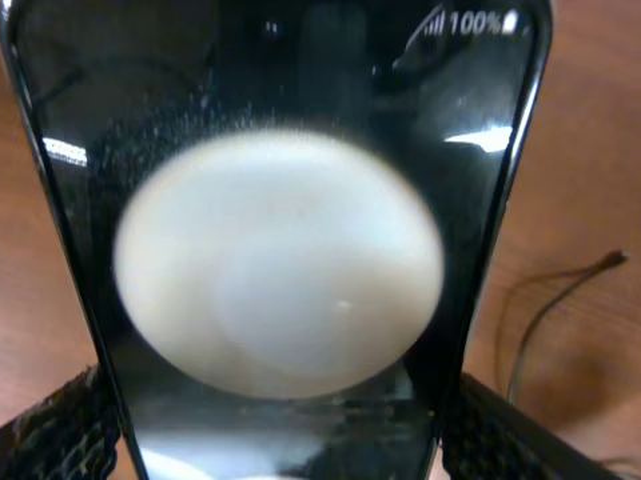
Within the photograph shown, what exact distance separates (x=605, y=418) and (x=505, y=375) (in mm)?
126

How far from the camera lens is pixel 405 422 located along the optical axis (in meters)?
0.098

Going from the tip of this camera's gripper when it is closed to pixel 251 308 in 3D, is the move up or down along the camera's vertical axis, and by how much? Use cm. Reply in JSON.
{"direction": "up", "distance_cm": 2.1}

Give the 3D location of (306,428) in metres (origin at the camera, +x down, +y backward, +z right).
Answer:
(0.042, -0.097, -0.003)

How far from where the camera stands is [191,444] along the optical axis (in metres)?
0.098

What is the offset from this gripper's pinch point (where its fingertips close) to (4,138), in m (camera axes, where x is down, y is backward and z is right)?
(-0.133, -0.299, -0.297)

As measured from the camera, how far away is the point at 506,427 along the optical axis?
2.87 inches

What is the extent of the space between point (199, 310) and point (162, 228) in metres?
0.017

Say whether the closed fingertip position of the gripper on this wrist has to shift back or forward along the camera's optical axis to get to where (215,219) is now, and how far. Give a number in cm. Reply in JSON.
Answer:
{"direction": "back", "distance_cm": 2.0}

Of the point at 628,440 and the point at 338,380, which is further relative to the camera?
the point at 628,440

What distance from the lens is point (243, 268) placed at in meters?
0.078

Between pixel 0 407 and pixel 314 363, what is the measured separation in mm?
432

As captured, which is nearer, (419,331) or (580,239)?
(419,331)

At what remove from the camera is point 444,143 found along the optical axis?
7.1 cm

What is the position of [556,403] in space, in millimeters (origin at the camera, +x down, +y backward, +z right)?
(176, -481, 252)

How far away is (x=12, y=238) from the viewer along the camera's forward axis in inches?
15.29

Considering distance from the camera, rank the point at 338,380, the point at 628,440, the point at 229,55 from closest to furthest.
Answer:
the point at 229,55 < the point at 338,380 < the point at 628,440

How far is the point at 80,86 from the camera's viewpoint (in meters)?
0.066

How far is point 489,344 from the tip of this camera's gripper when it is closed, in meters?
0.427

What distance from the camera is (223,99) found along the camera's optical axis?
69mm

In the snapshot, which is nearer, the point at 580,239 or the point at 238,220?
the point at 238,220

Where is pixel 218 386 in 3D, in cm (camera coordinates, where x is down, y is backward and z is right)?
(3.1, -8.9, -2.2)

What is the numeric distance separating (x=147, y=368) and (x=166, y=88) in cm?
5.5

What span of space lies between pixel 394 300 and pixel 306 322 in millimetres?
17

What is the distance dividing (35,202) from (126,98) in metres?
0.408

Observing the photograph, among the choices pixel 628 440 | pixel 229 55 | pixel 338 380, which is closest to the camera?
pixel 229 55

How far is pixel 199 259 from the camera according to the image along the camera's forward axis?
0.077m
